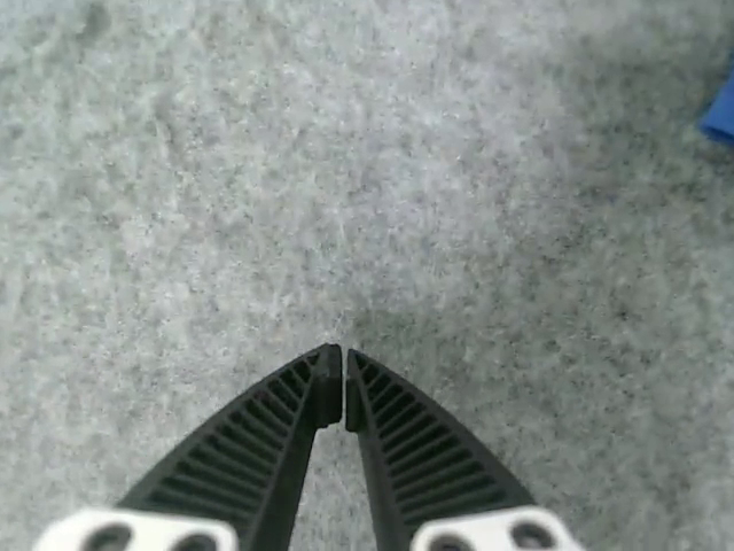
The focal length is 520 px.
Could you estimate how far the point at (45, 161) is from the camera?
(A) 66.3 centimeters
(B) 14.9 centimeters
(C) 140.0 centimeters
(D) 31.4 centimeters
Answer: B
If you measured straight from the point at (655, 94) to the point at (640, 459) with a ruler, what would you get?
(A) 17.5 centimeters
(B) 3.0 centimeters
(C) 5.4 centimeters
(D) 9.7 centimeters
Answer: D
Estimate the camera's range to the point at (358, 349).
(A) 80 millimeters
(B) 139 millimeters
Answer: B
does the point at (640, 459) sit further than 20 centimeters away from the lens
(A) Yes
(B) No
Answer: B
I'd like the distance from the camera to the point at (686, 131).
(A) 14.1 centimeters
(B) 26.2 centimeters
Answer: A
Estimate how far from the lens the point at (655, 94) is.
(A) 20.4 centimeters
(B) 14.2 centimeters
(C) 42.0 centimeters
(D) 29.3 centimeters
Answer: B
